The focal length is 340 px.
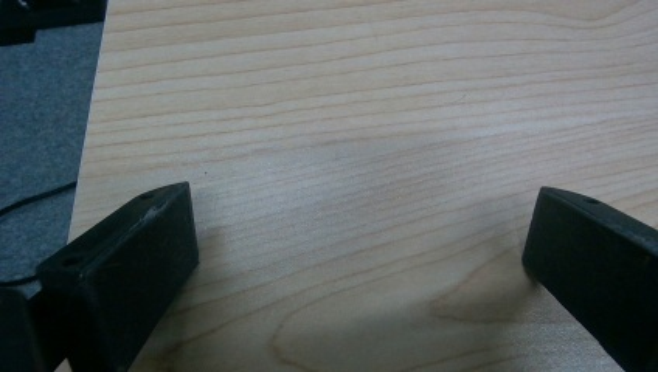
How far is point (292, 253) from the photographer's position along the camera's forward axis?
0.333ft

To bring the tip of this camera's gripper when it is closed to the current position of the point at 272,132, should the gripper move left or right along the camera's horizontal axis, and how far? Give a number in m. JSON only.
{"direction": "left", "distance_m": 0.030}

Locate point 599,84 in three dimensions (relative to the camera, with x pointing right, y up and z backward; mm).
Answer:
(103, 39, -127)

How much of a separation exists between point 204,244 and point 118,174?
0.131 ft

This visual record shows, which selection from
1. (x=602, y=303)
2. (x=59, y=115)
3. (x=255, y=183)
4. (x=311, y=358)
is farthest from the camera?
(x=59, y=115)

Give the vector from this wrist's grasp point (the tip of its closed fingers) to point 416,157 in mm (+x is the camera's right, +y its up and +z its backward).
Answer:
(20, 17, -1)

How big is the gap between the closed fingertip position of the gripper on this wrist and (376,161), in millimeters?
17

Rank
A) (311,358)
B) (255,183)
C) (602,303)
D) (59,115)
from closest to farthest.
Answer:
(602,303)
(311,358)
(255,183)
(59,115)

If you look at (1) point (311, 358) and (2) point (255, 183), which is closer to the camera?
(1) point (311, 358)

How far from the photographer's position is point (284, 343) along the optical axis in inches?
3.60

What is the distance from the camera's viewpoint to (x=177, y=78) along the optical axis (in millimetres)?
128

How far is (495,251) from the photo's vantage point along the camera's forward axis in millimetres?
101

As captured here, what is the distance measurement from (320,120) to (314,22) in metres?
0.049

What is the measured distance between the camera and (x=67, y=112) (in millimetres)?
856

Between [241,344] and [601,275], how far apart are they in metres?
0.085

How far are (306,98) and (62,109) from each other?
3.322 ft

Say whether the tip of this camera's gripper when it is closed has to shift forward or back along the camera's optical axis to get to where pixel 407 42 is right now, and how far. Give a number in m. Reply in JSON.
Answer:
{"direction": "forward", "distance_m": 0.022}

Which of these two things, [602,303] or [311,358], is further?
[311,358]

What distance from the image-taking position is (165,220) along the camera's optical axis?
73 mm

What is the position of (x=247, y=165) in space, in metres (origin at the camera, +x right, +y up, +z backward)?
(-0.027, 0.007, -0.113)

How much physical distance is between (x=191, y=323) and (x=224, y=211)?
0.110 ft

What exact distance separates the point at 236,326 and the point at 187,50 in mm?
106

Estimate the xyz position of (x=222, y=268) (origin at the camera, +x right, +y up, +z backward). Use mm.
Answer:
(-32, -24, -100)

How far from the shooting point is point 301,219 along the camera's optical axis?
0.106 meters

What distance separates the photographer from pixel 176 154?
115 millimetres

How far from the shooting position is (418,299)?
9.6cm
